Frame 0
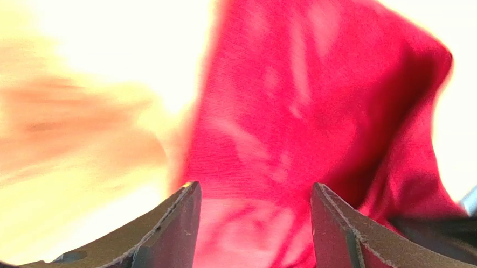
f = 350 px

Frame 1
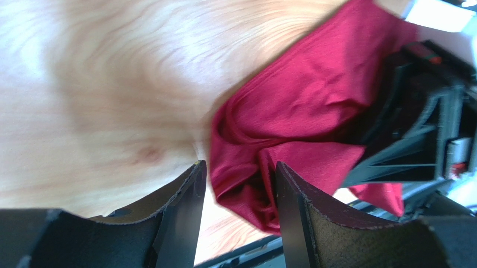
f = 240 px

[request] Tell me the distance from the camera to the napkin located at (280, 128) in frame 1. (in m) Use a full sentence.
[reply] The camera's distance to the napkin located at (280, 128) in frame 1 comes out to 0.177 meters.
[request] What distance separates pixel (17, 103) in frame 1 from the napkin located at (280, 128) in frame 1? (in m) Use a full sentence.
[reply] The Euclidean distance from pixel (17, 103) in frame 1 to the napkin located at (280, 128) in frame 1 measures 0.144 meters.
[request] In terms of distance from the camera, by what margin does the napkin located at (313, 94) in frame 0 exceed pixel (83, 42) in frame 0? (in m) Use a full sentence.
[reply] The napkin located at (313, 94) in frame 0 is more remote from the camera than pixel (83, 42) in frame 0 by 0.070 meters.
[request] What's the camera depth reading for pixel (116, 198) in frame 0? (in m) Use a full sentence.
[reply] Pixel (116, 198) in frame 0 lies at roughly 0.146 meters from the camera.
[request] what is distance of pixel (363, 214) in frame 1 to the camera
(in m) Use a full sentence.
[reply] The photo places pixel (363, 214) in frame 1 at a depth of 0.073 meters.
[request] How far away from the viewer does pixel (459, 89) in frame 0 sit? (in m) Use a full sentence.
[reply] In camera coordinates, pixel (459, 89) in frame 0 has a depth of 0.285 meters.
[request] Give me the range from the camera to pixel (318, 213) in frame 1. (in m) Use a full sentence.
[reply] Pixel (318, 213) in frame 1 sits 0.072 meters from the camera.
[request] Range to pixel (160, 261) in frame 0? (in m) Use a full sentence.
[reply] The scene depth at pixel (160, 261) in frame 0 is 0.087 meters.
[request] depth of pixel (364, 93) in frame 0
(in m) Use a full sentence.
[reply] Along the camera's viewing axis, pixel (364, 93) in frame 0 is 0.213 meters out.
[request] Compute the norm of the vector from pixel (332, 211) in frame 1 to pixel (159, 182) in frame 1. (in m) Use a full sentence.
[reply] Pixel (332, 211) in frame 1 and pixel (159, 182) in frame 1 are 0.109 meters apart.
